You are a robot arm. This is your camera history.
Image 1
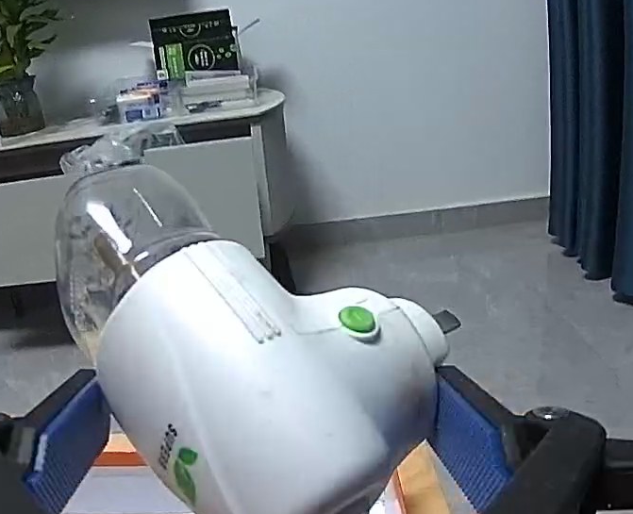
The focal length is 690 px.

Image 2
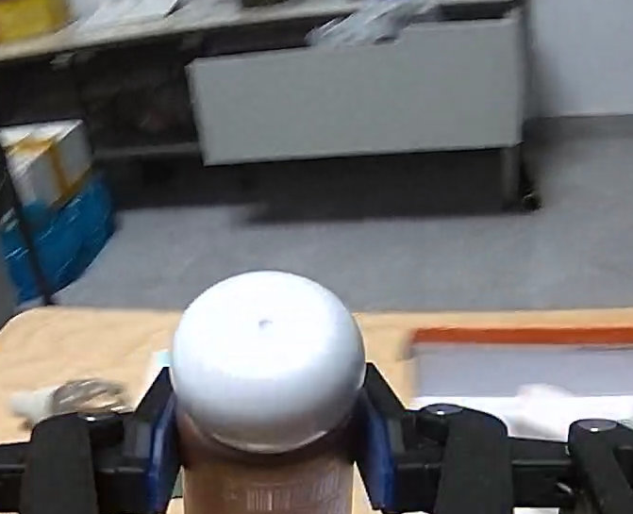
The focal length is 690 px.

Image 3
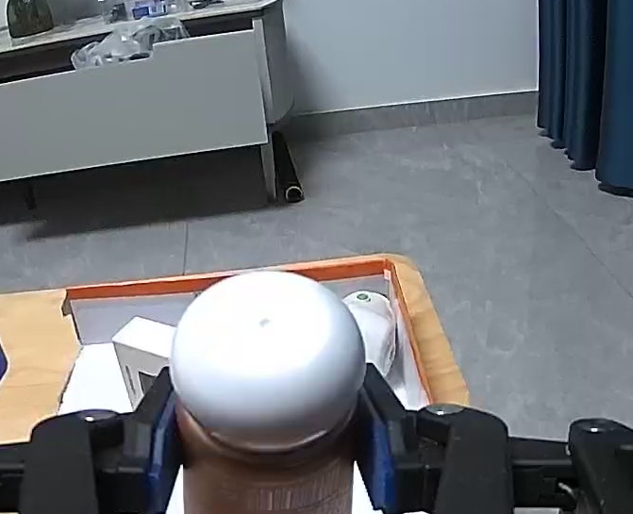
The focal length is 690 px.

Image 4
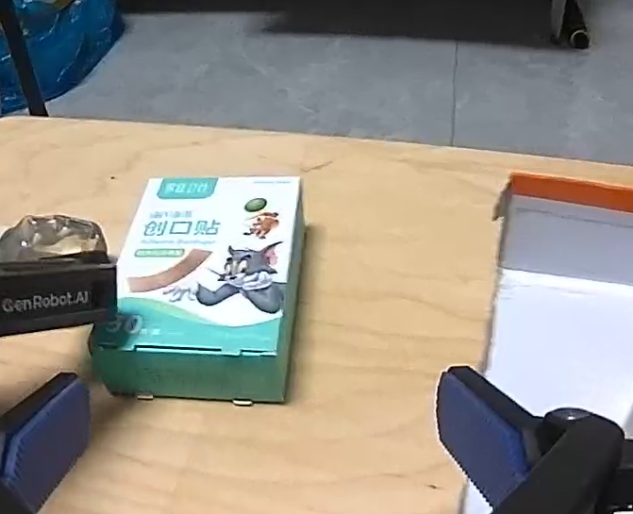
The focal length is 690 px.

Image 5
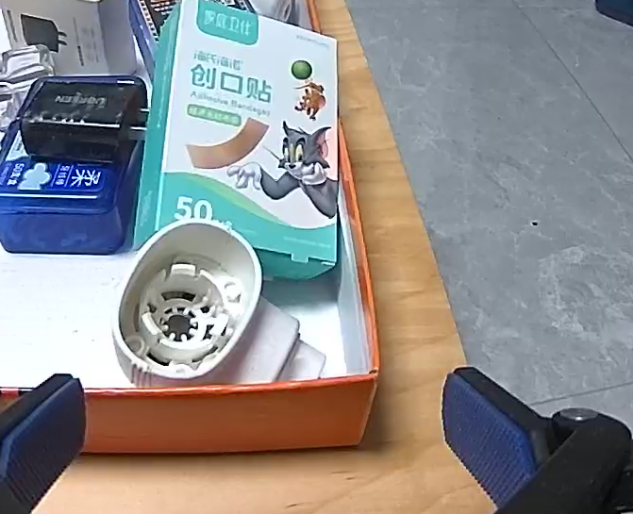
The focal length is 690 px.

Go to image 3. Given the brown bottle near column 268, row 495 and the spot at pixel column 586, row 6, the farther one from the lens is the spot at pixel column 586, row 6.
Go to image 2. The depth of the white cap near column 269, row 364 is 0.10 m.
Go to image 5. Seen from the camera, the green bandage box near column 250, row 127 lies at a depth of 0.27 m.
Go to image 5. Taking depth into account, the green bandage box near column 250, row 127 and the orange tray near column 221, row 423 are 0.11 m apart.
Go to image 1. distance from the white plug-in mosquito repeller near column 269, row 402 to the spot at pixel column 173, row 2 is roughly 1.65 m
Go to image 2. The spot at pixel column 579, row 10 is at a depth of 1.55 m.
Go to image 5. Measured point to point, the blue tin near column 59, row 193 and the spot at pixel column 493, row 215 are 0.66 m apart.
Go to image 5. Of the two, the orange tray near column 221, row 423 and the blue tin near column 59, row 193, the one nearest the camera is the orange tray.
